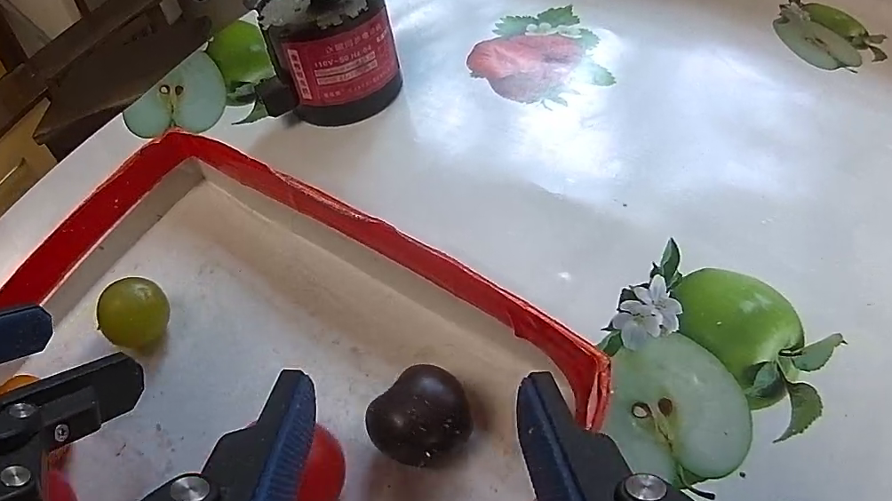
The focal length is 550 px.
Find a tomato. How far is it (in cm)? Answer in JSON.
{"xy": [321, 480], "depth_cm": 12.8}
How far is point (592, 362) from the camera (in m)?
0.128
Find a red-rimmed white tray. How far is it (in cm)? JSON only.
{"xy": [276, 275], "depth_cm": 19.7}
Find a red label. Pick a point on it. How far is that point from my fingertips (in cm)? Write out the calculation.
Where the fingertips would meet: at (416, 395), depth ≈ 12.9 cm
Red label: at (346, 67), depth ≈ 22.7 cm
Ahead = object depth − fingertip depth = 22.7 − 12.9 = 9.8 cm
Right of the fingertips ≈ -3.0 cm
Down from the fingertips ≈ -11.3 cm
Straight-line distance = √(ahead² + right² + down²) = √(9.8² + (-3.0)² + (-11.3)²) = 15.3 cm
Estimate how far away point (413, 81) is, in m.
0.262
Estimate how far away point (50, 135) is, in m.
0.886
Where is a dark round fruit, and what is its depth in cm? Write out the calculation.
Location: (420, 419)
Opposite edges: (384, 454), (459, 382)
Apparent span = √((459 − 384)² + (454 − 382)²) = 104 px
True span ≈ 2.8 cm
Depth = focal length × true span / apparent span = 550 × 2.8 / 104 = 14.8 cm
